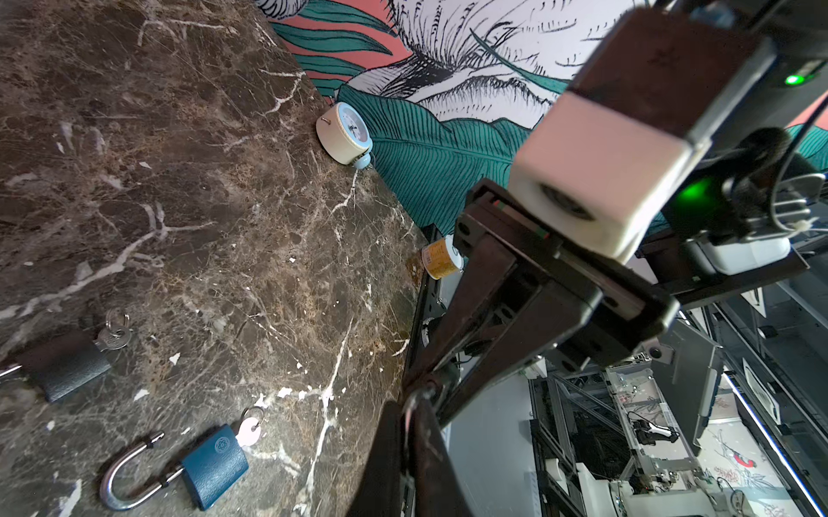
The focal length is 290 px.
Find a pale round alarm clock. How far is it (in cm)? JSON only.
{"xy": [340, 126], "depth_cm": 46.3}
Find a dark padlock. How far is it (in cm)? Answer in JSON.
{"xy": [67, 361], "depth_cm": 17.6}
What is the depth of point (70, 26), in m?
0.254
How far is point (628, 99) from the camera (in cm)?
6.5
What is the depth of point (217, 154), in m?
0.325
